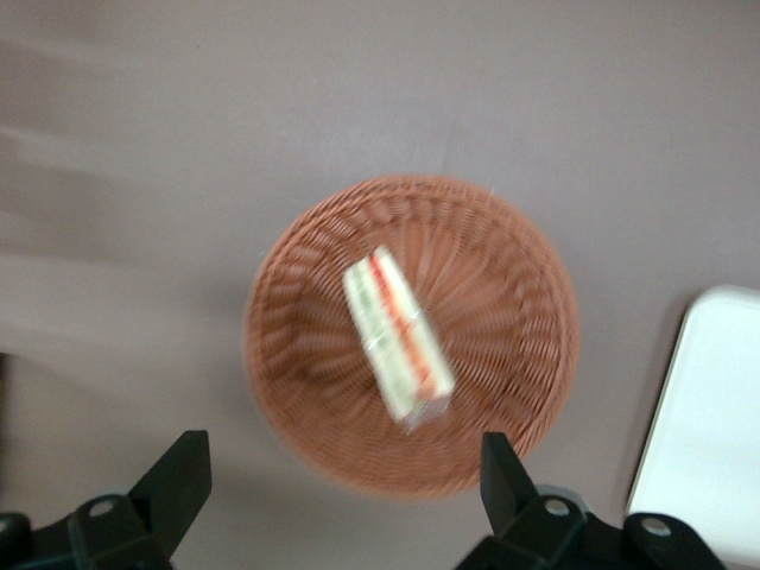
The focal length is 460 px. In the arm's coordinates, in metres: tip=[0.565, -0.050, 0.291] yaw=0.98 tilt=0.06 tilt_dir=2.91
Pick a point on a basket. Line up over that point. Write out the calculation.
Basket: pixel (298, 322)
Where the gripper would land: (372, 326)
Offset right in the picture ~ -0.073 m
Offset up in the picture ~ -0.008 m
Picture right, in the arm's axes = (cos(yaw), sin(yaw)) = (cos(0.98), sin(0.98)) = (0.557, 0.830)
Picture up, in the arm's axes = (-sin(yaw), cos(yaw)) = (-0.830, 0.557)
Move = offset right * picture right + offset up * picture up = -0.073 * (0.557, 0.830) + (-0.008) * (-0.830, 0.557) = (-0.034, -0.065) m
New position = tip + move = (0.565, -0.050) + (-0.034, -0.065) = (0.531, -0.115) m
Distance to move = sqrt((-0.034)**2 + (-0.065)**2) = 0.073 m
Lined up before the move (within 0.02 m)? 0.073 >= 0.02, so no
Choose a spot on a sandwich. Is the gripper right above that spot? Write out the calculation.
Sandwich: pixel (398, 349)
Where the gripper would land: (372, 326)
Offset right in the picture ~ 0.021 m
Offset up in the picture ~ -0.014 m
Picture right, in the arm's axes = (cos(yaw), sin(yaw)) = (cos(0.98), sin(0.98)) = (0.557, 0.830)
Picture up, in the arm's axes = (-sin(yaw), cos(yaw)) = (-0.830, 0.557)
Move = offset right * picture right + offset up * picture up = 0.021 * (0.557, 0.830) + (-0.014) * (-0.830, 0.557) = (0.023, 0.010) m
New position = tip + move = (0.565, -0.050) + (0.023, 0.010) = (0.588, -0.040) m
Distance to move = sqrt(0.023**2 + 0.010**2) = 0.025 m
Lined up (within 0.02 m)? 0.025 >= 0.02, so no
